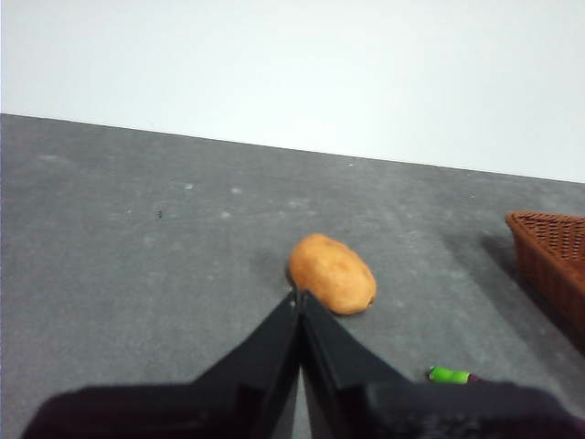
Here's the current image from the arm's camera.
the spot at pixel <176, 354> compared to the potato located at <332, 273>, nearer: the spot at pixel <176, 354>
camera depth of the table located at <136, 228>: 18.0 in
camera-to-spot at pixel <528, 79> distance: 30.9 in
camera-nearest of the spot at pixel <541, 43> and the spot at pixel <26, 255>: the spot at pixel <26, 255>
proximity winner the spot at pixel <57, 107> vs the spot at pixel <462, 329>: the spot at pixel <462, 329>
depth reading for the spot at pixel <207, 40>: 25.8 in
